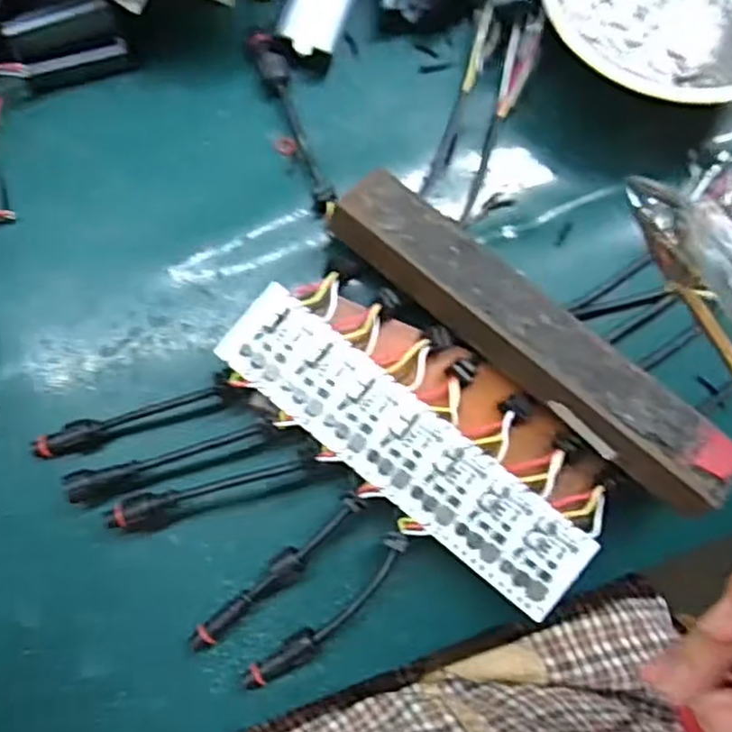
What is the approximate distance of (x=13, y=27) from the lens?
11.63 inches

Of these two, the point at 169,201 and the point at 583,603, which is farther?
the point at 583,603

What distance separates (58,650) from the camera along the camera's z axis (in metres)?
0.270

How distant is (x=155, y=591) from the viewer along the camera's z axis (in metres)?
0.279

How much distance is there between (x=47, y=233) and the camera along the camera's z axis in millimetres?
301

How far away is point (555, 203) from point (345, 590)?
205mm

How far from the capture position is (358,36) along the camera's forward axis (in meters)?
0.339

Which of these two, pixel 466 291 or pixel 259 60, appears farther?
pixel 259 60

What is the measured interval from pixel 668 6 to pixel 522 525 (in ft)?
0.858

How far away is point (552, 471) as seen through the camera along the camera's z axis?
28.6 cm

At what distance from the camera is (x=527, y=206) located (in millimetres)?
334

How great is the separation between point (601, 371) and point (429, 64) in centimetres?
17.1

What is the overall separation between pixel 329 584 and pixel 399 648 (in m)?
0.041

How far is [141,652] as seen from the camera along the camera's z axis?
271 mm

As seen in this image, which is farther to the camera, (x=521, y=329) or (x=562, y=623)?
(x=562, y=623)

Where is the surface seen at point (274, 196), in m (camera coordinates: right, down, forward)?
(-0.045, -0.080, 0.319)

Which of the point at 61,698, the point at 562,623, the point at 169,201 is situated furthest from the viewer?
the point at 562,623

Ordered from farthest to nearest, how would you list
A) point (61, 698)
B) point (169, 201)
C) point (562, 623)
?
1. point (562, 623)
2. point (169, 201)
3. point (61, 698)

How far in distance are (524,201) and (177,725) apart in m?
0.284

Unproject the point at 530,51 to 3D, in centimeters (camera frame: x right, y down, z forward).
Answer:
(7.3, -14.3, 33.2)

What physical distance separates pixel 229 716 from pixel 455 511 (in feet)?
0.429

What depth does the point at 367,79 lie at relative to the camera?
336 millimetres

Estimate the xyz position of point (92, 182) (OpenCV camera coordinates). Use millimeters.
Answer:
(-132, -88, 309)
